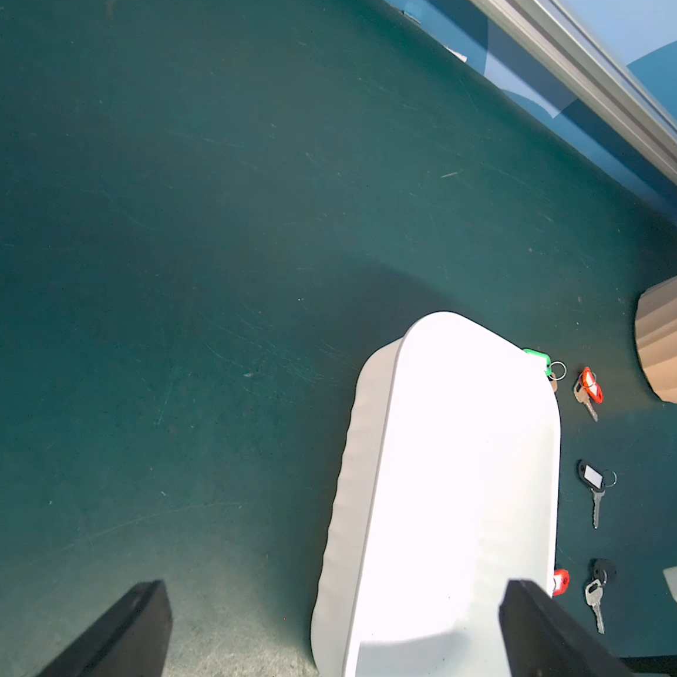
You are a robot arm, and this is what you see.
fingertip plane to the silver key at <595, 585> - 19.3 centimetres
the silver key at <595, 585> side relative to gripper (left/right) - right
